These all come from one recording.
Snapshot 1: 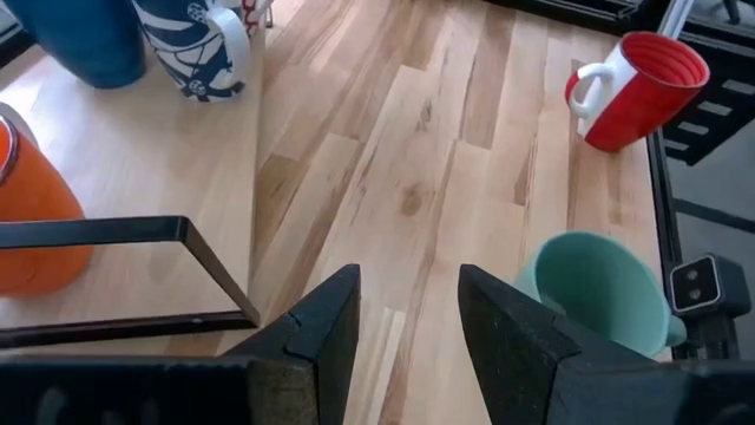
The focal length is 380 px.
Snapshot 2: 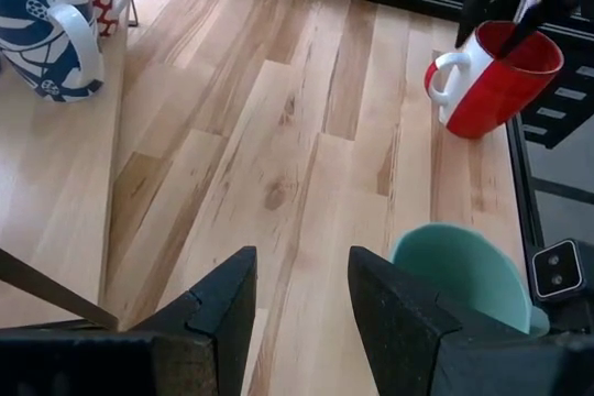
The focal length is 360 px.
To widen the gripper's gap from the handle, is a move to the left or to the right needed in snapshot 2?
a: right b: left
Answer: b
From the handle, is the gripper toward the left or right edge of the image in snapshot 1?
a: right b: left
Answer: a
